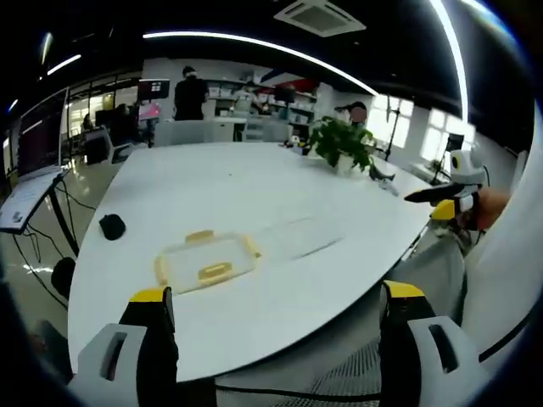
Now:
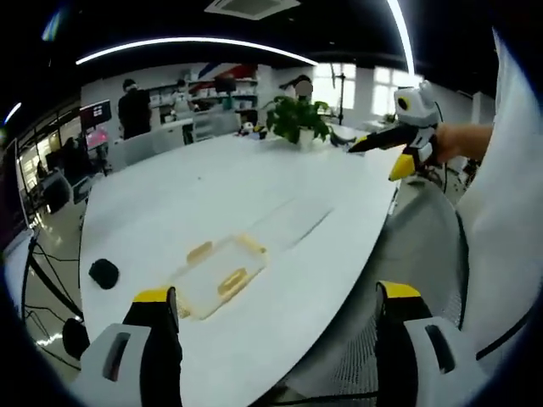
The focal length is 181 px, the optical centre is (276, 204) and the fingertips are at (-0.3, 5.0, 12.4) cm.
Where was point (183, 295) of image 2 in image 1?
[168, 267]
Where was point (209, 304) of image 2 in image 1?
[187, 284]
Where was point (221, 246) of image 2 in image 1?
[221, 238]
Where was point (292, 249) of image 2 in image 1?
[289, 262]
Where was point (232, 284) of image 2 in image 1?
[214, 273]
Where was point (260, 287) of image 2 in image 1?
[244, 285]
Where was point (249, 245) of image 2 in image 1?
[248, 247]
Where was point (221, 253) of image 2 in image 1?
[219, 244]
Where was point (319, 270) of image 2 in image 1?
[306, 290]
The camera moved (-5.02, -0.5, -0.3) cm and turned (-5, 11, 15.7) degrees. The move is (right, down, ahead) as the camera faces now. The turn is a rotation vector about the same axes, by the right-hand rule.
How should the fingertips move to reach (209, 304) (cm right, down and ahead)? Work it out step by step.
Same point in image 1: (187, 284)
Lens distortion: significant, but it mostly cancels in the depth
Corrected for the turn = (187, 284) rotated by (5, -11, -15.7) degrees = (170, 300)
Shift in x = 170 − 209 = -39 px
Pixels from centre = 170 − 276 = -106 px
Depth = (focal length × move right − pixels from centre × move ahead) / shift = (181 × (-5.02) − (-106) × (-0.3)) / (-39) = (-908.62 − 31.8) / (-39) = -940.42 / (-39) = 24.1 cm
Right of the camera ≈ -10.6 cm
Down from the camera ≈ 16.1 cm
Offset = (right, down, depth) − fingertips = (-10.6, 16.1, 24.1) − (-0.3, 5.0, 12.4) = (-10.3, 11.1, 11.7) cm
Between the fingers? no
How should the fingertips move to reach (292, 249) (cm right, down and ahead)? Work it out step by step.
Same point in image 1: (289, 262)
Lens distortion: small
Corrected for the turn = (289, 262) rotated by (5, -11, -15.7) degrees = (267, 244)
Shift in x = 267 − 292 = -25 px
Pixels from centre = 267 − 276 = -9 px
Depth = (focal length × move right − pixels from centre × move ahead) / shift = (181 × (-5.02) − (-9) × (-0.3)) / (-25) = (-908.62 − 2.7) / (-25) = -911.32 / (-25) = 36.5 cm
Right of the camera ≈ 3.3 cm
Down from the camera ≈ 9.5 cm
Offset = (right, down, depth) − fingertips = (3.3, 9.5, 36.5) − (-0.3, 5.0, 12.4) = (3.6, 4.5, 24.1) cm
Between the fingers? no
